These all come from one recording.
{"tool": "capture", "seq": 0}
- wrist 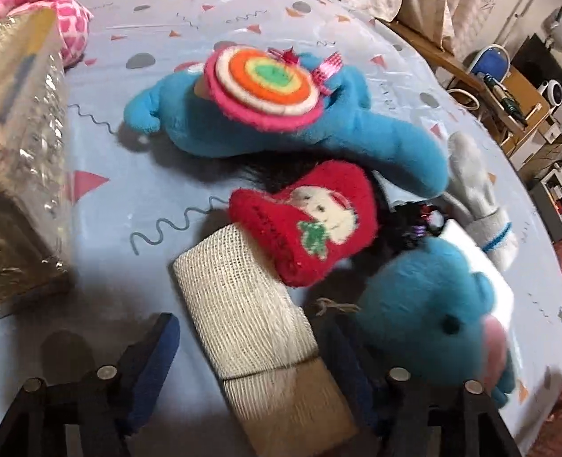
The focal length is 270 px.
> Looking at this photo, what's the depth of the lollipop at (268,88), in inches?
4.4
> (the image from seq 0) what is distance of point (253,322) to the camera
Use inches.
4.1
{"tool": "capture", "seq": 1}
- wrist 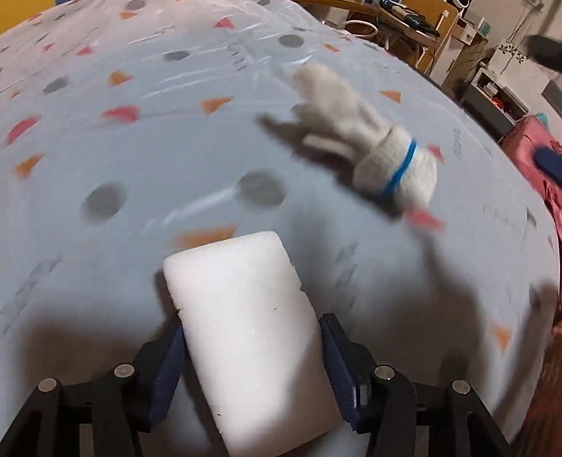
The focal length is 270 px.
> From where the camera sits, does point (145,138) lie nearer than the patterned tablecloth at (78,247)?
No
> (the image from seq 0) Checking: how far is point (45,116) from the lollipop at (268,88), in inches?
3.9
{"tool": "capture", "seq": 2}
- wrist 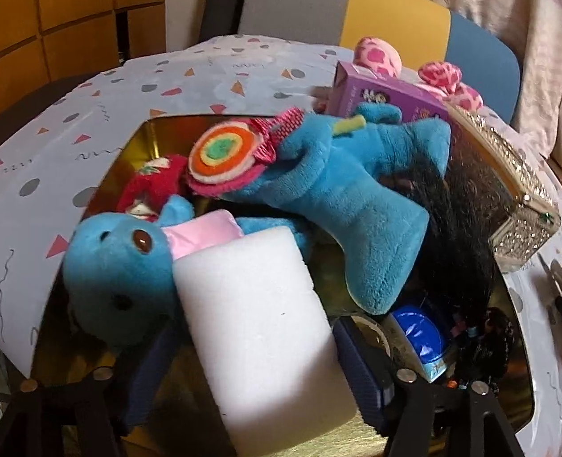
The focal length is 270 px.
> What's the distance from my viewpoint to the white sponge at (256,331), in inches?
4.0
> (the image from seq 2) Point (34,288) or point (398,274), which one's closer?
point (398,274)
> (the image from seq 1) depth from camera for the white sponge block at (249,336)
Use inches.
4.1
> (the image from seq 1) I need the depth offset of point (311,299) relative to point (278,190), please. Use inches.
-1.4
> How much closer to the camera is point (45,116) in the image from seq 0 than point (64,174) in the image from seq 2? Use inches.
6.2
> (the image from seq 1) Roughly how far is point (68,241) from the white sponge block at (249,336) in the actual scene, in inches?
4.6
